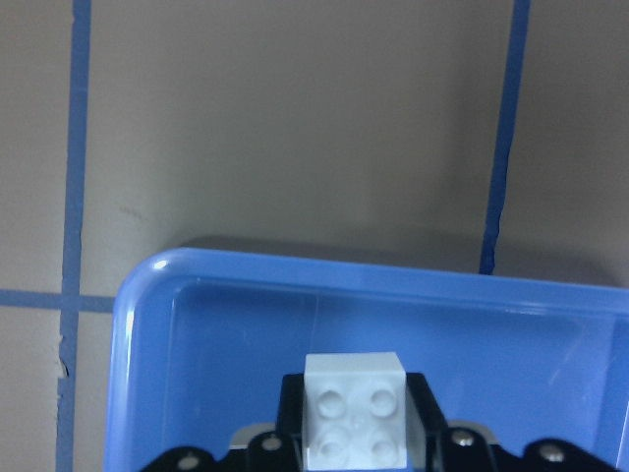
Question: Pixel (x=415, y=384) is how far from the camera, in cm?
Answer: Approximately 14.7 cm.

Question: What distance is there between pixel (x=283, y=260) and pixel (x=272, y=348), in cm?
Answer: Somewhere around 6.2 cm.

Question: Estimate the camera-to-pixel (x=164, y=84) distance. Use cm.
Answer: I'd estimate 25.7 cm.

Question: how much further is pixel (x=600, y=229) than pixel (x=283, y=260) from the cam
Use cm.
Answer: It's 4.3 cm deeper.

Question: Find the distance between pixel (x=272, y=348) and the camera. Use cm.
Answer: 27.6 cm.

